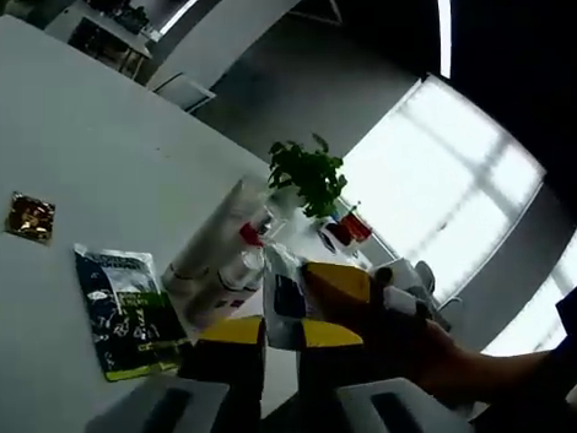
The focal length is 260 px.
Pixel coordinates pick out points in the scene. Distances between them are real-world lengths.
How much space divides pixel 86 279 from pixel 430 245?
254.7 centimetres

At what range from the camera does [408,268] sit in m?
0.252

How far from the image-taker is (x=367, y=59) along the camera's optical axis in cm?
266.7

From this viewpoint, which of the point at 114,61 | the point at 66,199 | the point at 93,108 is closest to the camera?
the point at 66,199

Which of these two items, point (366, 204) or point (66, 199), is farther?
point (366, 204)

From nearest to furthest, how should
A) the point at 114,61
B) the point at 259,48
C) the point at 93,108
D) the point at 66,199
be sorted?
the point at 66,199, the point at 93,108, the point at 114,61, the point at 259,48

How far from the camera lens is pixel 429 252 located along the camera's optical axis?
7.233 feet

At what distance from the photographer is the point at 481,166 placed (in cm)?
204.1

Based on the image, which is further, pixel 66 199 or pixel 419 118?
pixel 419 118

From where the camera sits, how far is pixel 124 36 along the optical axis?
172.0 cm

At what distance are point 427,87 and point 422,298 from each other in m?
3.006

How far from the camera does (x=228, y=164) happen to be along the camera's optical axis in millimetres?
1014

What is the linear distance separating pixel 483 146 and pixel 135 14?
4705mm

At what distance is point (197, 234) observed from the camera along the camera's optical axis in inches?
11.40

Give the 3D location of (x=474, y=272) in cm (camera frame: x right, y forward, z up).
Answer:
(173.9, 193.6, -55.1)

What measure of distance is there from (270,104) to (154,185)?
115.39 inches

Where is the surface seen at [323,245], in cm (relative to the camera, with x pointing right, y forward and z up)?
(16.2, 119.1, -13.7)

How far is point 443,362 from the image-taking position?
0.186 m

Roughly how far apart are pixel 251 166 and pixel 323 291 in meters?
1.212

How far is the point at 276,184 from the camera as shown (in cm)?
109.3

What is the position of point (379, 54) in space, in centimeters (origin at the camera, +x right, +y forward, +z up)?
(115.0, 261.1, 198.0)

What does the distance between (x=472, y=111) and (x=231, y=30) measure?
2821mm
